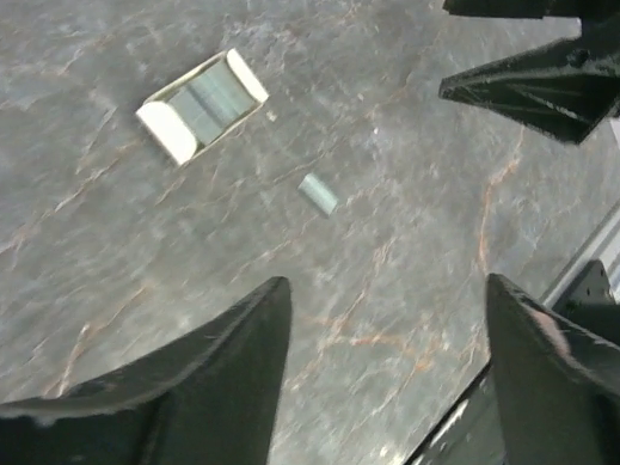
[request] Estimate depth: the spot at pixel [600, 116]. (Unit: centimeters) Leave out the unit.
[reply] 23.2
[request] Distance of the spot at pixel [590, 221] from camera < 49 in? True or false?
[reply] True.
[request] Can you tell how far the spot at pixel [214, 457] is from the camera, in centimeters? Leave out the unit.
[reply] 8.7
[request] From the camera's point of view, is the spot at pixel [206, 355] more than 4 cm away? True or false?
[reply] True.
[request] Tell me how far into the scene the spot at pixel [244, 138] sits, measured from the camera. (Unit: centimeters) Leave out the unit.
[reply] 28.4
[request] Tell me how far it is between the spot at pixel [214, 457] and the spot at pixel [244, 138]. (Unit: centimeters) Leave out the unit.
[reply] 21.6
